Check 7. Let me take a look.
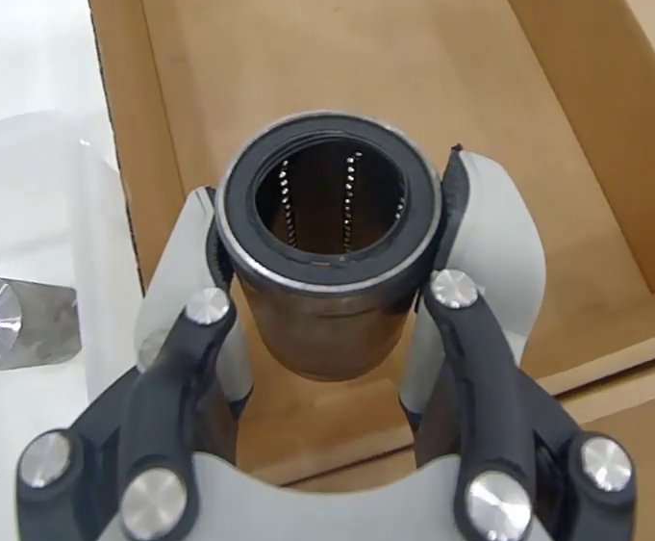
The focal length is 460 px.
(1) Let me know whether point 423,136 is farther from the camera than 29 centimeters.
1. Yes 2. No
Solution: 2. No
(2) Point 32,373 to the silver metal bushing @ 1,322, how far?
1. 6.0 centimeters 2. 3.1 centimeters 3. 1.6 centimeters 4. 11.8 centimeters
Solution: 1. 6.0 centimeters
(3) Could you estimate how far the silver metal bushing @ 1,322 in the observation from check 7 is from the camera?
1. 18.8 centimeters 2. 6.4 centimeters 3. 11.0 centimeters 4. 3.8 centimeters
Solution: 1. 18.8 centimeters
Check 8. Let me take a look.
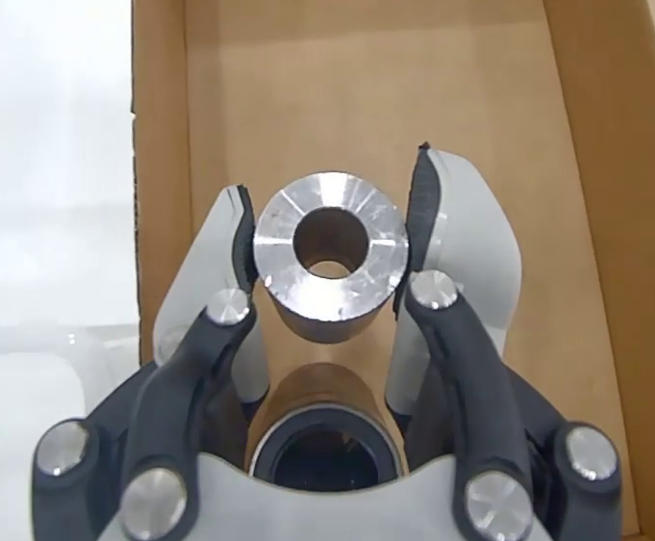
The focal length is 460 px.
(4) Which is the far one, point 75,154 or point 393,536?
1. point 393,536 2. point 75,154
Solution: 2. point 75,154
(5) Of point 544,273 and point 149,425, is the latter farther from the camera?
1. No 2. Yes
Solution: 1. No
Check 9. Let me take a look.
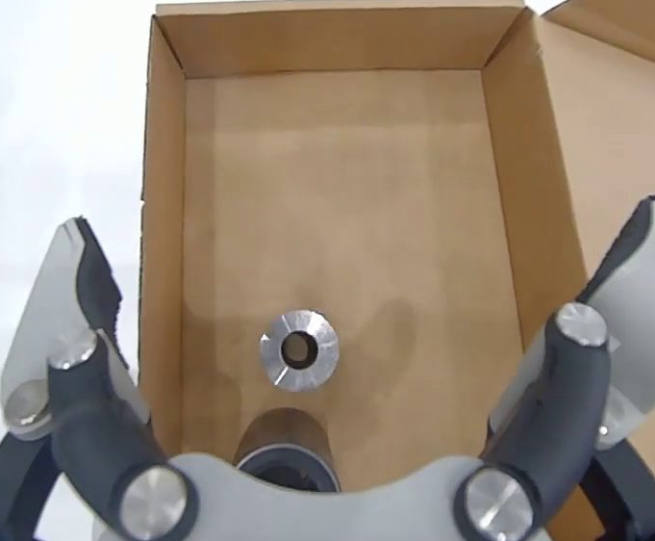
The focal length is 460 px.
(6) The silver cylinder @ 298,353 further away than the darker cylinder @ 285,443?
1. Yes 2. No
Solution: 1. Yes
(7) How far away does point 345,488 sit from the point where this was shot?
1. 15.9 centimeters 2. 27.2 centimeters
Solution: 2. 27.2 centimeters
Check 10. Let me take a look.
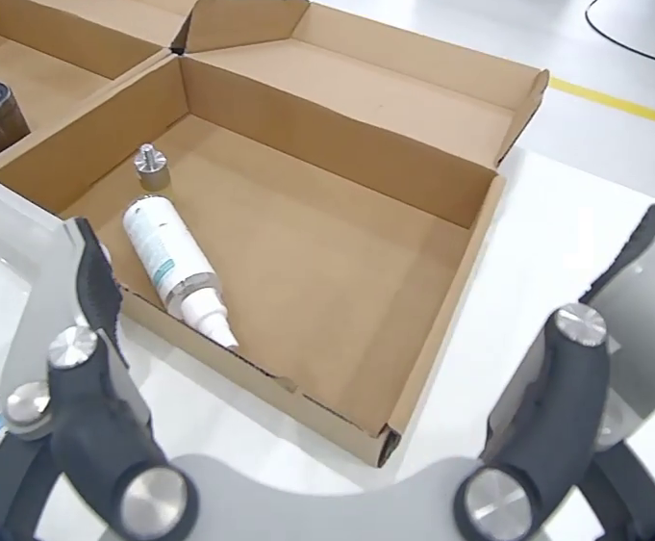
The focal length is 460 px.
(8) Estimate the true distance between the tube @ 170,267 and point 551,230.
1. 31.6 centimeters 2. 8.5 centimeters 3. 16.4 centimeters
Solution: 1. 31.6 centimeters
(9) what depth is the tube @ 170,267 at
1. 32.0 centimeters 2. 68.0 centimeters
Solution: 1. 32.0 centimeters
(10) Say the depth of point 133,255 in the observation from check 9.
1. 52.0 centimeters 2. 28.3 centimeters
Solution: 2. 28.3 centimeters
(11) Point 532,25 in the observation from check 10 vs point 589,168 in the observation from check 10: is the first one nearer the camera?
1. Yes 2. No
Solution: 2. No
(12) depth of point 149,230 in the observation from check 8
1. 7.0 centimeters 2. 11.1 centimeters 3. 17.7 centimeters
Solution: 3. 17.7 centimeters
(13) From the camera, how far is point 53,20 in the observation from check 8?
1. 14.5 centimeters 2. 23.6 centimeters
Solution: 2. 23.6 centimeters
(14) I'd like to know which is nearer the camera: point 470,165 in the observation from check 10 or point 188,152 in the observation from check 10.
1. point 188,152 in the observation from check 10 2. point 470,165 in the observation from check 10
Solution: 2. point 470,165 in the observation from check 10
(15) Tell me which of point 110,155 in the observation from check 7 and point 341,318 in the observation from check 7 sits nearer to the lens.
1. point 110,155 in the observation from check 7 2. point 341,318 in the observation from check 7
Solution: 2. point 341,318 in the observation from check 7
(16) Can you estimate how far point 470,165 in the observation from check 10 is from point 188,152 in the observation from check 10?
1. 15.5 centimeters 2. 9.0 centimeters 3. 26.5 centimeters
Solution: 3. 26.5 centimeters
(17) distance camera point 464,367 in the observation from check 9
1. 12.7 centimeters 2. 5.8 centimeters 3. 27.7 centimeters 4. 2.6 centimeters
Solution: 3. 27.7 centimeters
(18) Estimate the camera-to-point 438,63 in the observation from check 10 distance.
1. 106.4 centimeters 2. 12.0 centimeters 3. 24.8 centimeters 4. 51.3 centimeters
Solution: 4. 51.3 centimeters
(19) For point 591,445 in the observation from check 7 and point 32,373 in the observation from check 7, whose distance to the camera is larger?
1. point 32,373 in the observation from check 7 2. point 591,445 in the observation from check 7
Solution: 1. point 32,373 in the observation from check 7
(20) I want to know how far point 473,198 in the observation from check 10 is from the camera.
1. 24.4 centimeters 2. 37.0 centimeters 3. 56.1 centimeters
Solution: 2. 37.0 centimeters
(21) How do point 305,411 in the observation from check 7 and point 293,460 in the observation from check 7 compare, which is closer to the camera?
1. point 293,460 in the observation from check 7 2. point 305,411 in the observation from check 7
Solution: 1. point 293,460 in the observation from check 7
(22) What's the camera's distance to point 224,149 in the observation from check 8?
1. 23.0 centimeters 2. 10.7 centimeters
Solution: 1. 23.0 centimeters
